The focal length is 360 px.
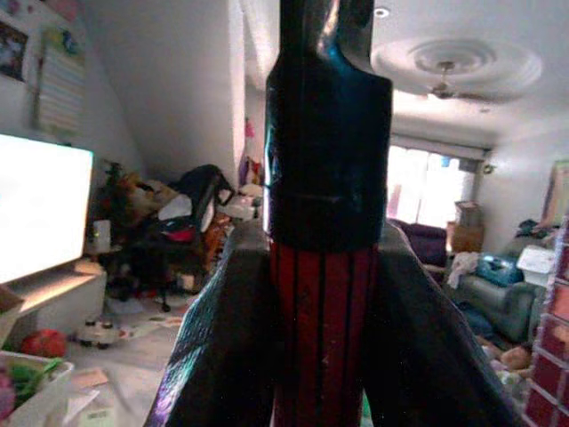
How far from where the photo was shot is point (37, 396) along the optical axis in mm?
868

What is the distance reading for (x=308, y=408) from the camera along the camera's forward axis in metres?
0.07

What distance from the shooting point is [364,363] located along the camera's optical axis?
0.221ft

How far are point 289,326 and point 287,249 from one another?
0.01 meters

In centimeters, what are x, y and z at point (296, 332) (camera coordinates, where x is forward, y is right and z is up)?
(6.5, 0.1, -2.1)

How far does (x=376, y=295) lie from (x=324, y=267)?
0.53 inches

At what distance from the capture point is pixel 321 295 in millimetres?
62

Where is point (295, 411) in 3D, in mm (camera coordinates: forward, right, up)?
(73, 1, -40)

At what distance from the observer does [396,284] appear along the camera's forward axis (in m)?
0.07

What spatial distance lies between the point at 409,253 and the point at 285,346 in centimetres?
3.0

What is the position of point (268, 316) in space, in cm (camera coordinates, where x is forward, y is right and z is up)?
(6.3, -0.3, -1.8)

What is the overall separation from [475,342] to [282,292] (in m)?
0.03

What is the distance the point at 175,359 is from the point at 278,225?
0.088ft

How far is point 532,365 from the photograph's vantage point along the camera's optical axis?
21.80 inches

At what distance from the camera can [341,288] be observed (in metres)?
0.06

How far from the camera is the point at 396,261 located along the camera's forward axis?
69 mm

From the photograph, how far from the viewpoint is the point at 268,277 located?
0.07 metres
